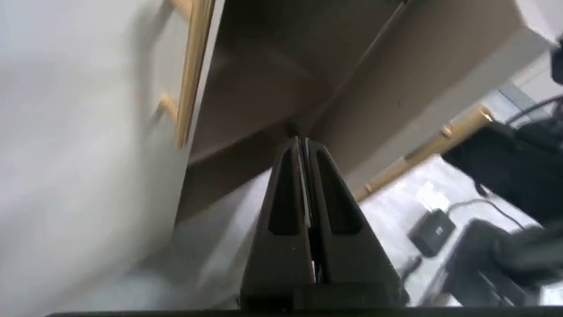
pixel (85, 46) camera depth ... 156 millimetres
pixel (496, 252) distance to camera ... 475 millimetres
pixel (326, 90) depth ... 601 millimetres
pixel (326, 40) distance from pixel (326, 90) ... 96 millimetres
depth reading for pixel (437, 252) ... 1076 millimetres
lens-to-pixel (244, 245) distance ... 780 millimetres
